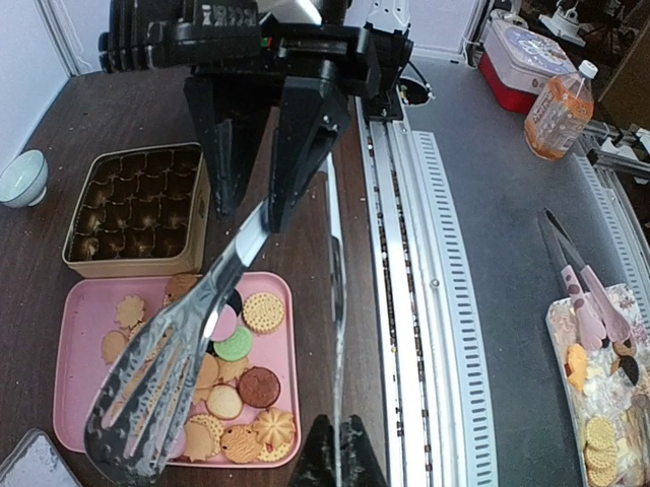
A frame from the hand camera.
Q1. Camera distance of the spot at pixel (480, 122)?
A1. Around 58.0 cm

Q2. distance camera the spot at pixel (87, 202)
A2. Around 38.3 cm

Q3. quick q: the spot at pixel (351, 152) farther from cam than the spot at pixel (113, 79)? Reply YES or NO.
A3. NO

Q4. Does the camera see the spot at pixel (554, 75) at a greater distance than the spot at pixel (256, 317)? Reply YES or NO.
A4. YES

